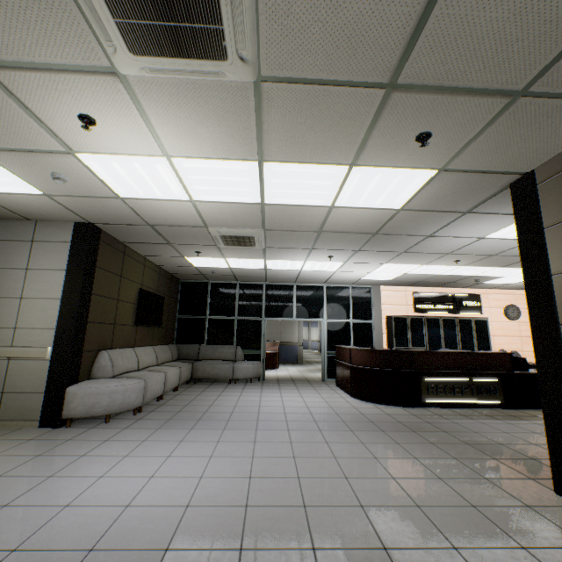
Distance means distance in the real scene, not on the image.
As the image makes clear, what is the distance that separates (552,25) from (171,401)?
7212mm

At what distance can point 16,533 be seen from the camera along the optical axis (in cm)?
202

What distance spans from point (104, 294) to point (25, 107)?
363cm

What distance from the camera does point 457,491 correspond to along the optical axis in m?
2.73

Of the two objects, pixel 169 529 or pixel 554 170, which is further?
pixel 554 170

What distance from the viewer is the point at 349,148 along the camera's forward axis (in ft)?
9.22

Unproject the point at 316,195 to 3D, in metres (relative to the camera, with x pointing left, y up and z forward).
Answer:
(-0.47, 1.14, 3.75)

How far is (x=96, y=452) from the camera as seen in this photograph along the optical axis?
3.41 meters

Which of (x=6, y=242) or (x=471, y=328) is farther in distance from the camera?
(x=471, y=328)

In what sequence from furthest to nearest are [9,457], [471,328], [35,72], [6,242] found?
[471,328] > [6,242] > [9,457] > [35,72]

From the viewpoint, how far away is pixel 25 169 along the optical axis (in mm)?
3295

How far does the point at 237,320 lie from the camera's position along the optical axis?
31.6ft

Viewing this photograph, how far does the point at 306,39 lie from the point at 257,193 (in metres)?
2.05

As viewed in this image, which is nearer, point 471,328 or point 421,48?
point 421,48

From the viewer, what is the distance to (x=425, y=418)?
5.23 meters

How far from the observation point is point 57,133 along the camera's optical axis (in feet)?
8.80

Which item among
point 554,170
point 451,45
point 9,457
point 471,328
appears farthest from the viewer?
point 471,328

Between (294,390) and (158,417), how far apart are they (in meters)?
3.79

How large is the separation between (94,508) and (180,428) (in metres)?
2.09

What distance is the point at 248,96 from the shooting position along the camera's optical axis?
7.28 feet

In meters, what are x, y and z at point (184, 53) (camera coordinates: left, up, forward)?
(0.63, 1.49, 1.83)

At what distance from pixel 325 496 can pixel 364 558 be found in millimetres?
740

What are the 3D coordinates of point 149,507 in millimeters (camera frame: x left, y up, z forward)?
(1105, -1903, 2365)
